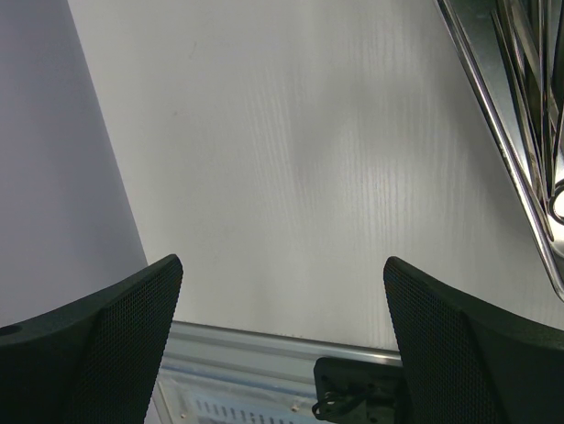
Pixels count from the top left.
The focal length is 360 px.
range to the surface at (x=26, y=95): 0.280m
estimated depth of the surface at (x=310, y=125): 0.242m
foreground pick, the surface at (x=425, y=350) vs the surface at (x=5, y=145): The surface at (x=425, y=350)
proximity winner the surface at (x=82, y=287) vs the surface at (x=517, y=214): The surface at (x=517, y=214)
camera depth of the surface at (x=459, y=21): 0.190m
